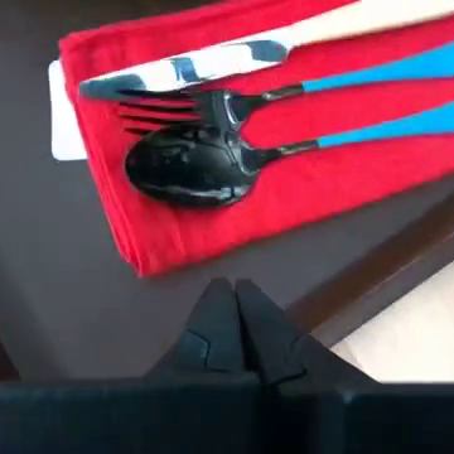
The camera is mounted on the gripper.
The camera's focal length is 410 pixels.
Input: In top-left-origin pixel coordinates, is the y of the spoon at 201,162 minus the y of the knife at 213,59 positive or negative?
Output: Positive
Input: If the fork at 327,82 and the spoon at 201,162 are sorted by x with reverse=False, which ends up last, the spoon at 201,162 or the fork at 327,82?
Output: The fork
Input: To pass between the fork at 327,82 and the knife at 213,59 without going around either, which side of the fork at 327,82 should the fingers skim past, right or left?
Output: Left
